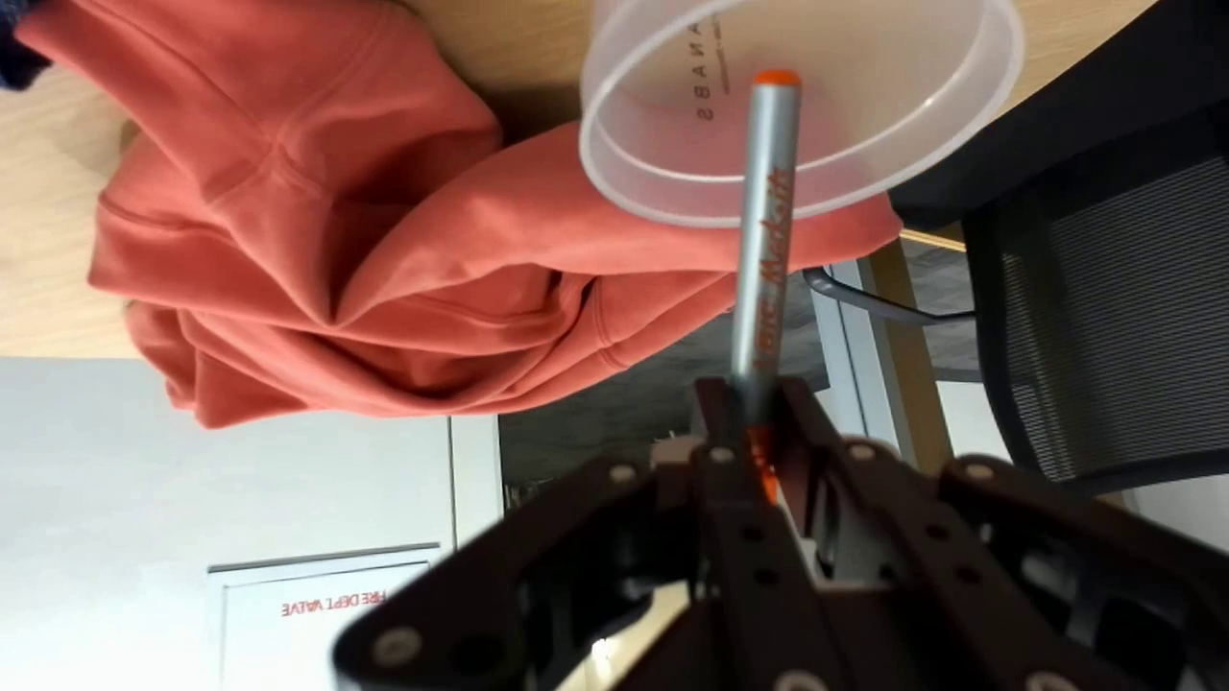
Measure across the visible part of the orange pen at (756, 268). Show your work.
Real span ~ 1.0 cm
Edges: (738, 267), (787, 271)
Span in the image = sqrt((787 - 738)**2 + (271 - 267)**2) = 49 px
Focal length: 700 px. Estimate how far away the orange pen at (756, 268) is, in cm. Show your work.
Distance from the camera = focal length * real span / span in the image = 700 * 1.0 / 49 = 14.3 cm
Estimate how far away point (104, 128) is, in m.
0.304
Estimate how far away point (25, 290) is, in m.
0.442
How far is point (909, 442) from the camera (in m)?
1.458
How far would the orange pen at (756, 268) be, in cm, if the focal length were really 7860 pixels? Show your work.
Distance from the camera = focal length * real span / span in the image = 7860 * 1.0 / 49 = 160.4 cm
